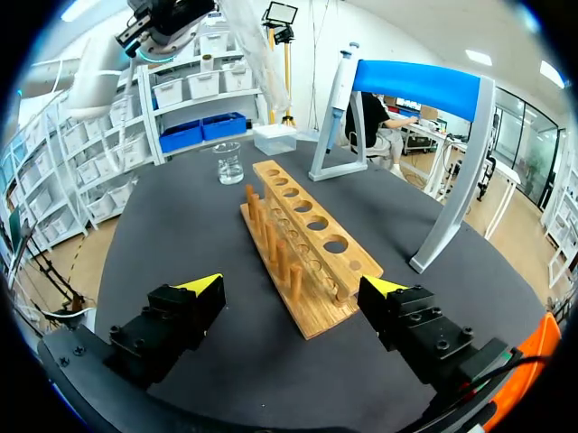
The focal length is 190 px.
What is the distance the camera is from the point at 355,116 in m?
0.380

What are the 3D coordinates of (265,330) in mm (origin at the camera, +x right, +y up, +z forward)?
(-29, -126, 170)

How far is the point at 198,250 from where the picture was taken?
261 mm

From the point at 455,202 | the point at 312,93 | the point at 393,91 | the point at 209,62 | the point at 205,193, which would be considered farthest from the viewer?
the point at 312,93

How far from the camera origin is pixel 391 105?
1.790 meters

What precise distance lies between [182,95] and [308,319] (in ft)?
6.513

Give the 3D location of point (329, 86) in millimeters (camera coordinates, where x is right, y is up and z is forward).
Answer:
(518, 1772, 2263)

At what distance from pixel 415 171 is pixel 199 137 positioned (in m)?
2.338

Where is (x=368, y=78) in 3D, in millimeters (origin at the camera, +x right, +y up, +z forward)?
(131, 226, 250)

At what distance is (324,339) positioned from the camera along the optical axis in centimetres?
16.0

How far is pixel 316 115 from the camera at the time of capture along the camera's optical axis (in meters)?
2.454

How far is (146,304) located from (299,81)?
8.633ft

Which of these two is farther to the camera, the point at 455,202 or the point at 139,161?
the point at 139,161

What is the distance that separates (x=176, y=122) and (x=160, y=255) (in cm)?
219.4

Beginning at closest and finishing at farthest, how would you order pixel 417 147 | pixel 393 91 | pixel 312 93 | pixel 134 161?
pixel 393 91 < pixel 134 161 < pixel 312 93 < pixel 417 147

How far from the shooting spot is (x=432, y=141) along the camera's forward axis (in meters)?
2.826

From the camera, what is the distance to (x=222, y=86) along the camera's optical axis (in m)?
1.414

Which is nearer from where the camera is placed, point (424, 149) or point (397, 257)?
point (397, 257)

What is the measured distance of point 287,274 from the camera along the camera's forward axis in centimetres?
20.1

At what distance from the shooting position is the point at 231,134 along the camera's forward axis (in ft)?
5.329

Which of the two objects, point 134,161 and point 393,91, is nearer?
point 393,91

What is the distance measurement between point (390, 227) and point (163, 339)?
324 millimetres

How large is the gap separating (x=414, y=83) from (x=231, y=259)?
36.2 cm
